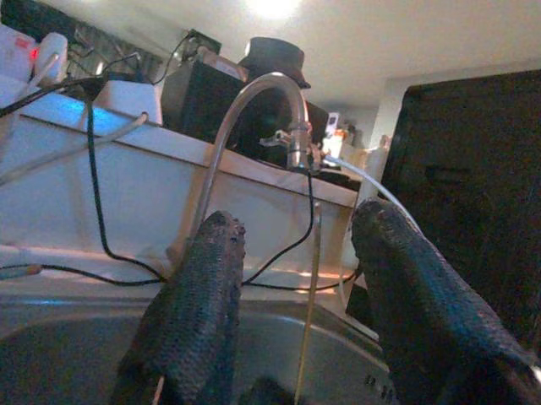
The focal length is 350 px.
**Question:** Give the depth of point 378,263 relative to the camera. Give it in cm.
**Answer:** 8.4 cm

**Question:** So how far away from us is point 391,276 in this picture? Give it in cm.
**Answer:** 7.6 cm

**Question:** Estimate how far from the lens point 260,173 is. Give it in cm.
**Answer:** 59.1 cm

